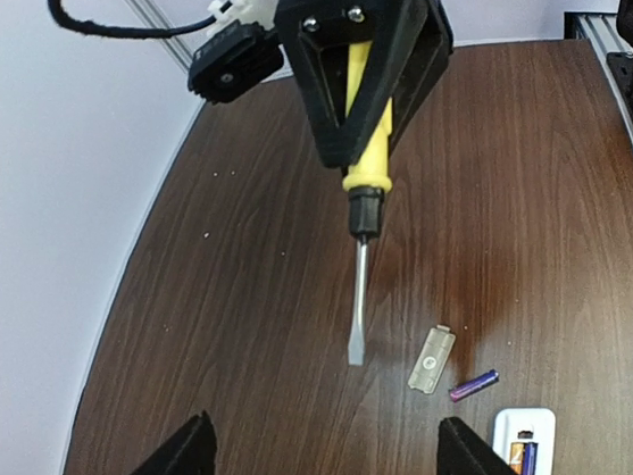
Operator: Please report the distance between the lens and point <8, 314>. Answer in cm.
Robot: About 41.0 centimeters.
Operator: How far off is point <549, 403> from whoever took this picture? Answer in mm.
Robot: 253 millimeters.
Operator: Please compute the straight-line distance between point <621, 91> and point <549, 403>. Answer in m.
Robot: Estimated: 0.385 meters.
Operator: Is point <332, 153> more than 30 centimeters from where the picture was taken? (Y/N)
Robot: N
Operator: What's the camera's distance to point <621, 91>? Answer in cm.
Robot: About 35.1 centimeters.
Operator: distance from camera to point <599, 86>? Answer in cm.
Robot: 37.2 centimeters or so.
